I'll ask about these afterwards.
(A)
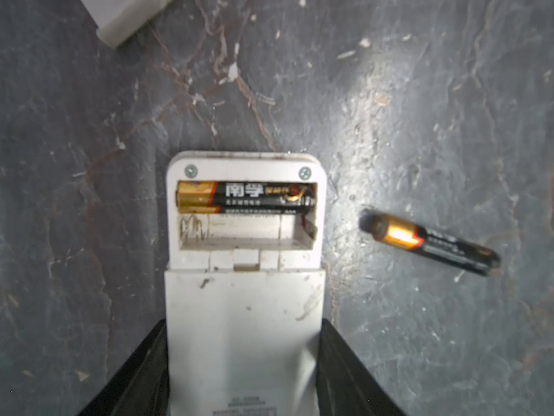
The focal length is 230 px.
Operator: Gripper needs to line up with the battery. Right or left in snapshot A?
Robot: right
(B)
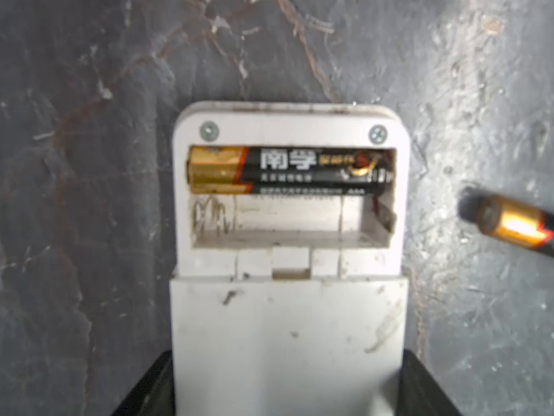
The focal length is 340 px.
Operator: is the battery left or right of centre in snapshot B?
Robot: right
